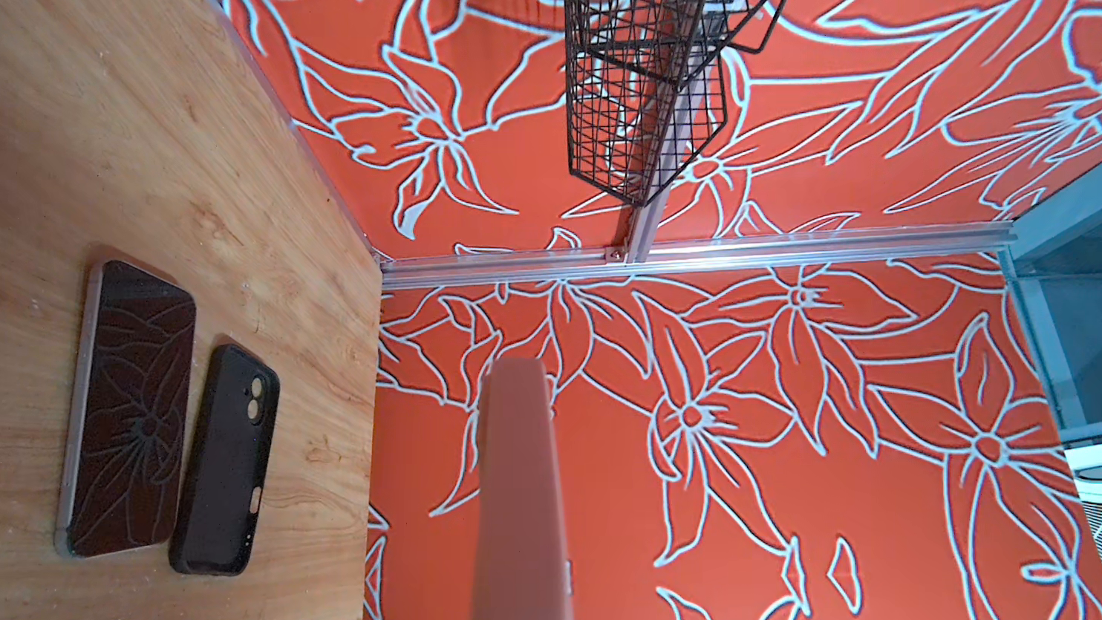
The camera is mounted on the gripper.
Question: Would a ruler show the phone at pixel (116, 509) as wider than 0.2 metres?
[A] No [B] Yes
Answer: A

